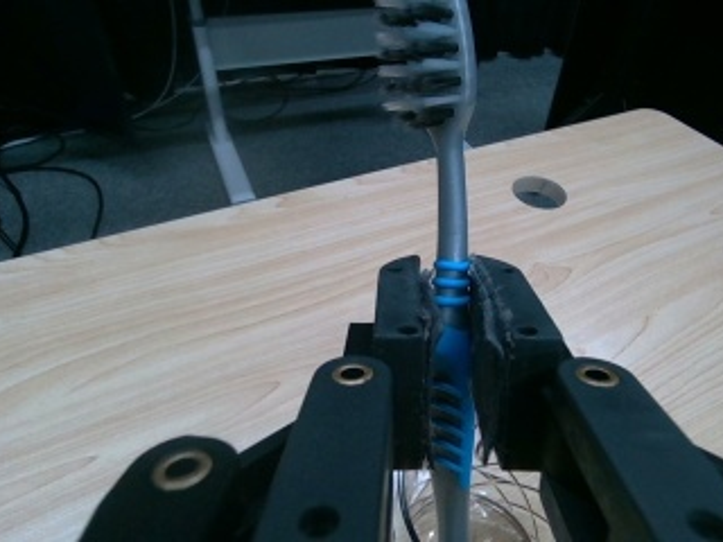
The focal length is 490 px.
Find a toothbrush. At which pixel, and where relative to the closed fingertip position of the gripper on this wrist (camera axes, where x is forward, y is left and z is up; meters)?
(455,215), offset (-0.014, 0.000, 0.018)

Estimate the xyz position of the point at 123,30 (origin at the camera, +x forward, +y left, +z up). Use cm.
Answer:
(160.8, 75.9, 77.0)

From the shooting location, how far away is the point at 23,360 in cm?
30.2

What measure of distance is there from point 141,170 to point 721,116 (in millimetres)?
1552

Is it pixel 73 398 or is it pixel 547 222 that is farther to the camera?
pixel 547 222

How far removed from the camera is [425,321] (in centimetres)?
8.5

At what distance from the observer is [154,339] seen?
0.315 meters

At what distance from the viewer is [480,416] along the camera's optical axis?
8.6 cm

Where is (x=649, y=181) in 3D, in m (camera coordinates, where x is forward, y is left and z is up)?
(0.457, -0.282, 0.087)

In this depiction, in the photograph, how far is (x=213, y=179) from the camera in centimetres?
156.9

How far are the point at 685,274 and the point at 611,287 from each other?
0.070 m

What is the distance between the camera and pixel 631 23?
0.995 meters

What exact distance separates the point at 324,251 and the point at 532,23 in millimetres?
2434

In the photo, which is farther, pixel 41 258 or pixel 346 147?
pixel 346 147

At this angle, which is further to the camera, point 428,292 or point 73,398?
point 73,398

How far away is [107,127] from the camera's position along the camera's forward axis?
1617 mm

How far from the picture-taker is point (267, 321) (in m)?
0.327

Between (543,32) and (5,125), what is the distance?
2.292m
